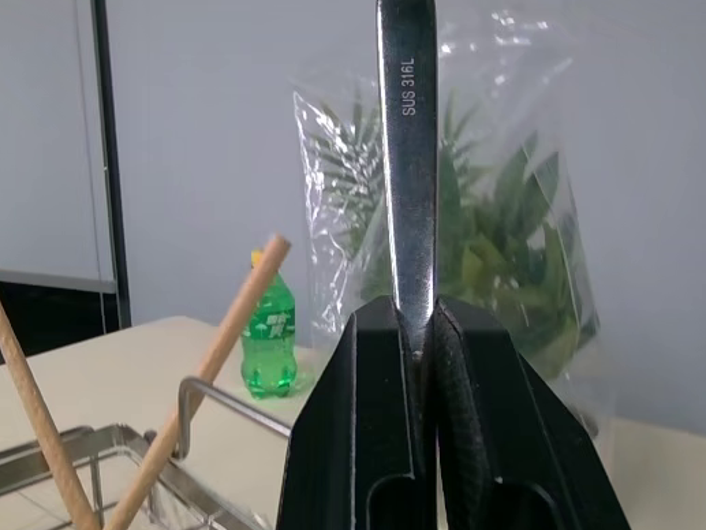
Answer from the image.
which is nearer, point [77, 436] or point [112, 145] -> Point [77, 436] is nearer.
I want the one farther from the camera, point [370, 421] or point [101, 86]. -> It's point [101, 86].
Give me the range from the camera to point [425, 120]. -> 4 in or so.
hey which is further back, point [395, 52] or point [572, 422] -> Probably point [395, 52].
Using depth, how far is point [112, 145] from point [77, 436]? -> The distance is about 36 in.
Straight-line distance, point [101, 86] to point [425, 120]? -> Around 43 in.
